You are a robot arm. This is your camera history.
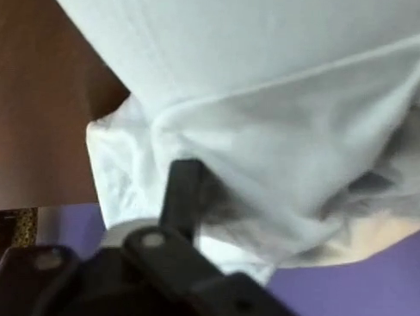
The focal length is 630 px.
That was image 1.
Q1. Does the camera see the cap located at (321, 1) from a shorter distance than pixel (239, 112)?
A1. Yes.

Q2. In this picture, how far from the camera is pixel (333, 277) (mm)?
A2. 607 millimetres.

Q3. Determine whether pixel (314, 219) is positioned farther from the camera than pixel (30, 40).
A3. No.

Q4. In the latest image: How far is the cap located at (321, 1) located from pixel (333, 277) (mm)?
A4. 536 millimetres.

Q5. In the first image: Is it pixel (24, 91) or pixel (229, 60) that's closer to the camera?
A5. Pixel (229, 60).

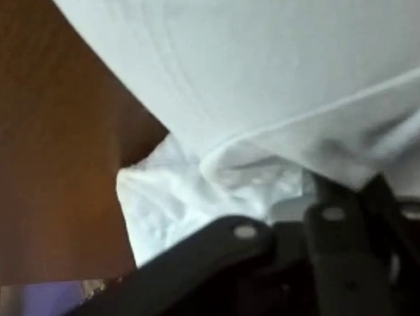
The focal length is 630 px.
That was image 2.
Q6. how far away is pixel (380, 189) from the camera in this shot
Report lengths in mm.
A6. 143 millimetres.

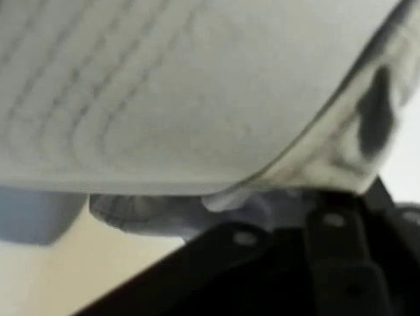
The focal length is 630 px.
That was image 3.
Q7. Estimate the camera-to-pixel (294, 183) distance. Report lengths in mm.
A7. 133 millimetres.

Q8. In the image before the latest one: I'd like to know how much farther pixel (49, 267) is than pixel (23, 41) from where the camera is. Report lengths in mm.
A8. 170 millimetres.

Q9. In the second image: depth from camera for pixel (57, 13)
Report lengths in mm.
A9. 146 millimetres.

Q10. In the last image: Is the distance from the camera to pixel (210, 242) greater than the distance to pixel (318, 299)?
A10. Yes.

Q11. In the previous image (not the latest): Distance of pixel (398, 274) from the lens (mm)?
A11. 125 millimetres.

